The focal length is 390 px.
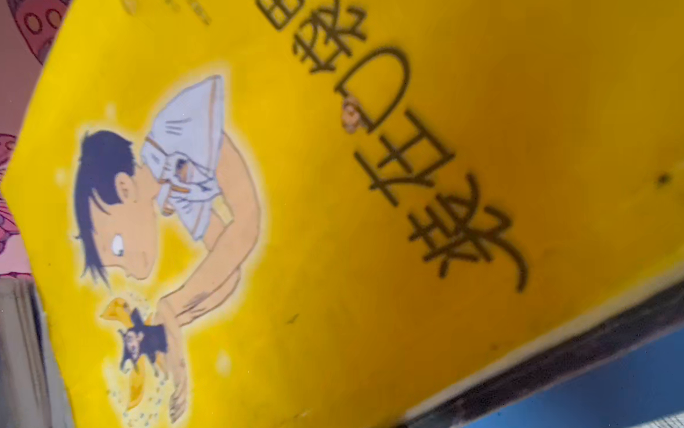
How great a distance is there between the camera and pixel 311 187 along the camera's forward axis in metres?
0.085

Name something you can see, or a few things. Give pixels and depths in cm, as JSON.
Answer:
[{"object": "yellow cartoon cover", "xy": [321, 189], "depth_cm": 8.4}]

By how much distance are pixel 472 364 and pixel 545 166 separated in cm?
3.3

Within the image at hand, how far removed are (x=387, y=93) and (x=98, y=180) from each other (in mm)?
111

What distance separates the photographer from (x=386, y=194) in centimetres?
7.4

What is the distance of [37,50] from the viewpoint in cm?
38.0

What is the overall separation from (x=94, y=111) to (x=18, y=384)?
0.161m

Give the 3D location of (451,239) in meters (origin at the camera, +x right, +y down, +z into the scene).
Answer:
(0.019, 0.004, 0.067)

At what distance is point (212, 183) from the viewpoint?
10.5 centimetres

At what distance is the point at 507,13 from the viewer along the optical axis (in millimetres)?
61

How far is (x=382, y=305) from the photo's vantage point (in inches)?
2.97

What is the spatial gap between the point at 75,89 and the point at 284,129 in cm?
9.8

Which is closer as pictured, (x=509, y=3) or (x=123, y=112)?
(x=509, y=3)

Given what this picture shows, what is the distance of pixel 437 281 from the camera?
6.8cm

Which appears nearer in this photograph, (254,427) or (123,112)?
(254,427)

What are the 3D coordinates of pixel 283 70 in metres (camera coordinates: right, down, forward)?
(-0.012, -0.030, 0.090)

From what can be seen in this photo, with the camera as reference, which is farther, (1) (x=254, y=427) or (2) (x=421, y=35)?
(1) (x=254, y=427)

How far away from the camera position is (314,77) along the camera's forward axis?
0.277 feet
